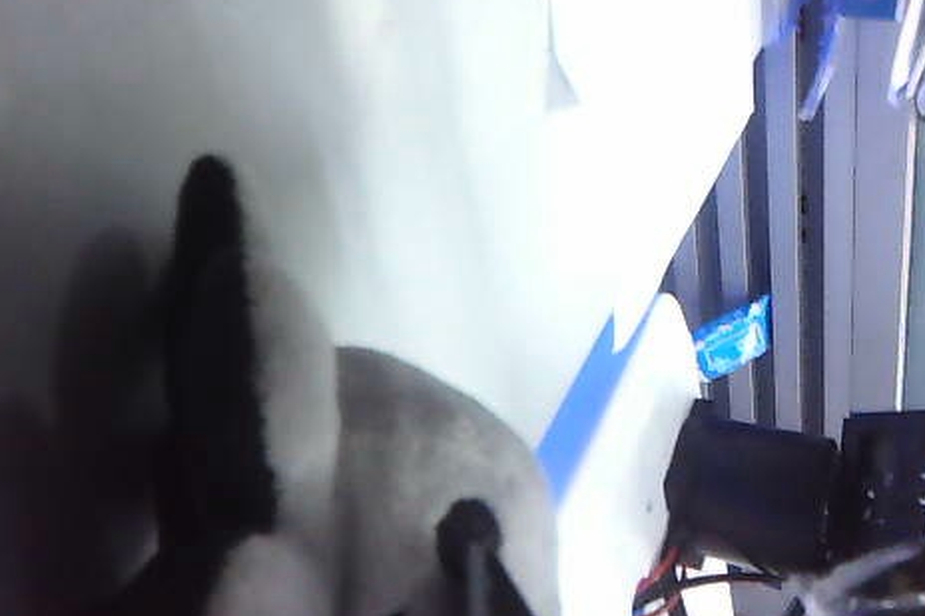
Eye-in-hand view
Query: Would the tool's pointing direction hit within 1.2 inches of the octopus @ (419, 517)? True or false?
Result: True
